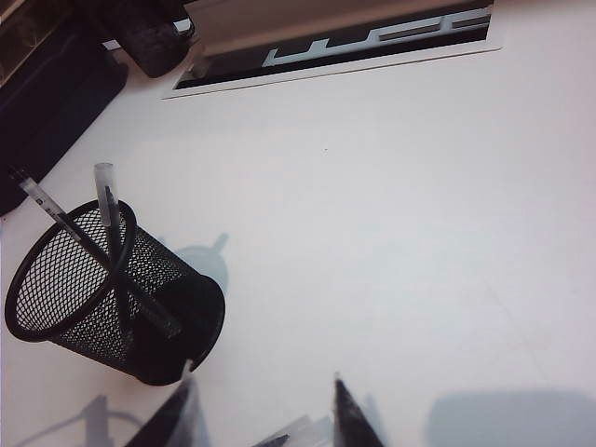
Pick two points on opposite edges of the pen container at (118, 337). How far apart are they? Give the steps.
Real size ≈ 12.8 cm
Edges: (27, 254), (222, 323)
Size in the image = √((222 − 27)² + (323 − 254)²) = 207 px
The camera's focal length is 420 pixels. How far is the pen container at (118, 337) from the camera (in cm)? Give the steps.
Depth = focal length × real size ÷ size in the image = 420 × 12.8 ÷ 207 = 26.0 cm
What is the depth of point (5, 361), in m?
0.371
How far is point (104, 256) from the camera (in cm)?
27.4
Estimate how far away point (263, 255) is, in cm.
31.6
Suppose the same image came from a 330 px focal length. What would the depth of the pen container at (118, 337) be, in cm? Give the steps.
Depth = focal length × real size ÷ size in the image = 330 × 12.8 ÷ 207 = 20.4 cm
